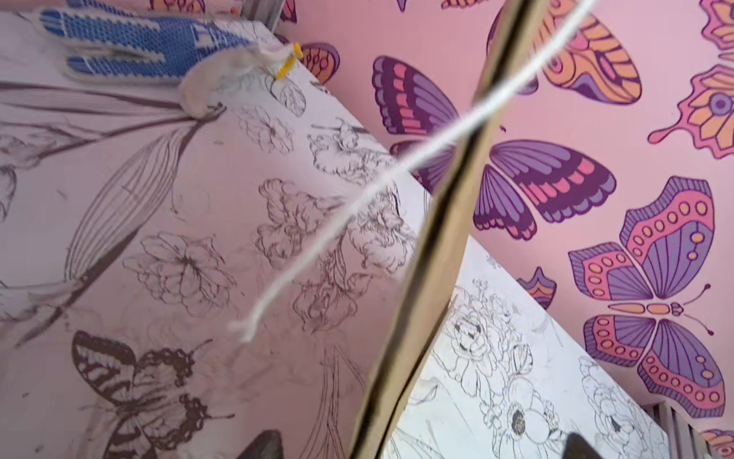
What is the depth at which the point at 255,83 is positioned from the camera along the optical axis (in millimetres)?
455

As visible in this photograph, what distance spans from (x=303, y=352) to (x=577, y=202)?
34.8cm

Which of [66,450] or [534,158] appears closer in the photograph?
[66,450]

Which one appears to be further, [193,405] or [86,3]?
[86,3]

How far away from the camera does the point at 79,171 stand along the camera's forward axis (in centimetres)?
29.1

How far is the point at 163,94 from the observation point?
37.4 centimetres

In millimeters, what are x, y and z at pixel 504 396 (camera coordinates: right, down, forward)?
(127, 143, 347)

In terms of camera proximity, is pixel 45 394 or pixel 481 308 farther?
pixel 481 308

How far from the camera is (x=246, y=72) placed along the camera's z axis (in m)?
0.44

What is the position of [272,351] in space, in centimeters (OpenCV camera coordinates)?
(-5.9, 7.5, 27.5)

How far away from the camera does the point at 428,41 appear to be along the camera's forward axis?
472 mm

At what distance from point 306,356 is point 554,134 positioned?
346mm

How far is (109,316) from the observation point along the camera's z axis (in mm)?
244

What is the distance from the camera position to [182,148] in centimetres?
34.8

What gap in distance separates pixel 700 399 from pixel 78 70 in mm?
712

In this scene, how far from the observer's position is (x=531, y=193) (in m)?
0.47

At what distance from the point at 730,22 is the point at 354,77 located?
414 millimetres
